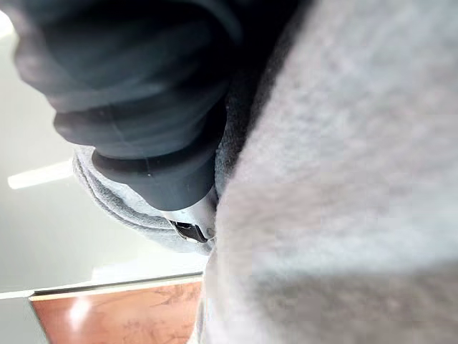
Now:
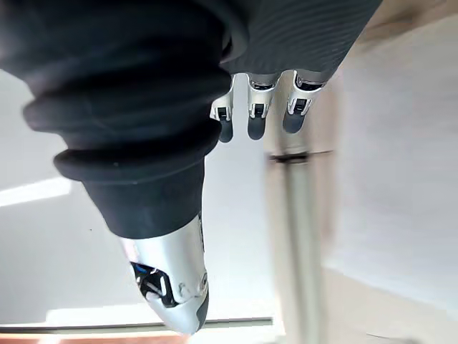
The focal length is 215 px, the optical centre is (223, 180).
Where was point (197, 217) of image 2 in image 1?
on the gripper
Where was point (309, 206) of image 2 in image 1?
hidden
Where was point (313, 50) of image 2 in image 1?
moved
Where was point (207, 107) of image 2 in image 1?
on the gripper
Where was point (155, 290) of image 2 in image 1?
on the gripper
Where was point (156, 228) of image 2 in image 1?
on the gripper
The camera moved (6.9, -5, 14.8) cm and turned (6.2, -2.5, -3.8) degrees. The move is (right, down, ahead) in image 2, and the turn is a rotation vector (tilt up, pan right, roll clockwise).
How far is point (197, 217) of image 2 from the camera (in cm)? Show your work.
In image 1: it moves with the camera, so can't triangulate
Depth ≈ 7.7 cm
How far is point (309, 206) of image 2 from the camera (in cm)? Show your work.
In image 1: hidden, so can't triangulate
Depth ≈ 47.0 cm
